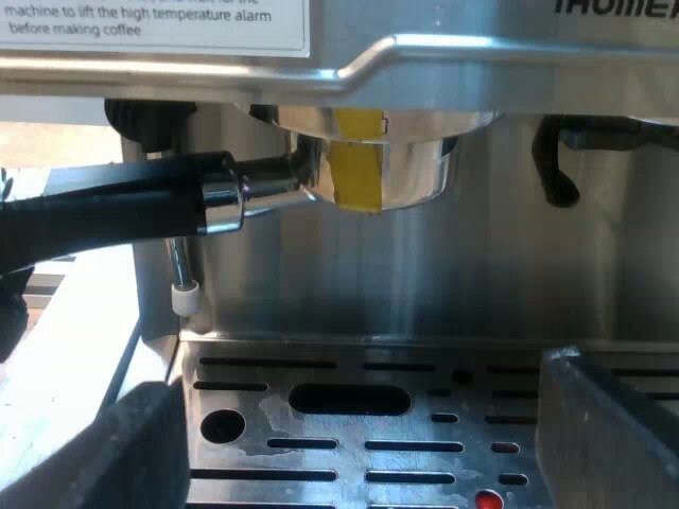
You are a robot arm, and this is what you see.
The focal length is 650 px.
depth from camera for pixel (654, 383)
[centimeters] Roughly 31.6 centimeters.
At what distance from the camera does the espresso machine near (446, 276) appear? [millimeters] About 315 millimeters.
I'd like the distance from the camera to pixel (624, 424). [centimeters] Approximately 8.3 centimeters.
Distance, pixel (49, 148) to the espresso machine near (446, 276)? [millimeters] Looks like 430 millimeters.
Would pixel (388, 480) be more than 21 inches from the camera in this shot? nope
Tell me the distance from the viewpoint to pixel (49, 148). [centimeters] Close to 58.6 centimeters.
